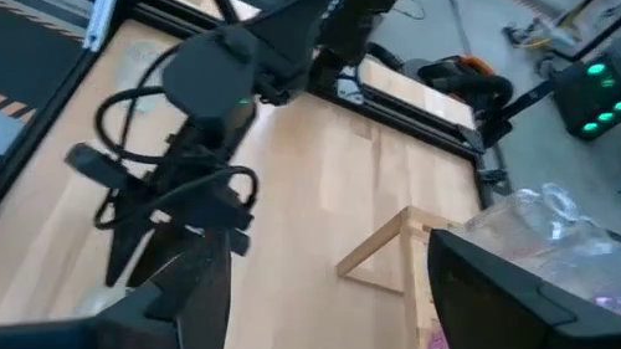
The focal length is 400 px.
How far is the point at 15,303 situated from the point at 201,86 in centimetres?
29.8

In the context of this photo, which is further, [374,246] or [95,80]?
[95,80]

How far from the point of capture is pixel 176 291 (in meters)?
0.074

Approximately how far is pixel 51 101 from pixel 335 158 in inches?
16.81

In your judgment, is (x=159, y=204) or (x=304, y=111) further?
(x=304, y=111)

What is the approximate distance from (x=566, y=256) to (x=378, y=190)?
1.128 feet

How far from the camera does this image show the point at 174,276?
0.264ft

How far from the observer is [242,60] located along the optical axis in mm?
304

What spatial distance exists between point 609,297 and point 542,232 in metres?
0.155

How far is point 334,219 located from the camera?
61.6 cm

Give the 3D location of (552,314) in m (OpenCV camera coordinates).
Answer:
(0.038, 0.022, 0.063)

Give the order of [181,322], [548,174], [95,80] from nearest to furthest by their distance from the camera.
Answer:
[181,322], [95,80], [548,174]

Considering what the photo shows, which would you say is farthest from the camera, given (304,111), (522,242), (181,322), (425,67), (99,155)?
(425,67)

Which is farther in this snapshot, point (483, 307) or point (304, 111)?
point (304, 111)

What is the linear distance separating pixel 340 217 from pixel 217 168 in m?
0.314

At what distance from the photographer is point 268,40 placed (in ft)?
1.220

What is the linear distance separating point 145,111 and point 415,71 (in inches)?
57.85

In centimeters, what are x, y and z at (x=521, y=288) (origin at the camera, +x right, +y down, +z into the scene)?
(3.7, 2.0, 7.2)

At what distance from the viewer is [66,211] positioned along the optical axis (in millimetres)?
448

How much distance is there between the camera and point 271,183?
602mm

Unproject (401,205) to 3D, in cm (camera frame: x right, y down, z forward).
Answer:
(15.5, 5.4, 69.7)

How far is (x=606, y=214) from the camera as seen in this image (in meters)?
2.777

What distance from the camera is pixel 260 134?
64.7 cm
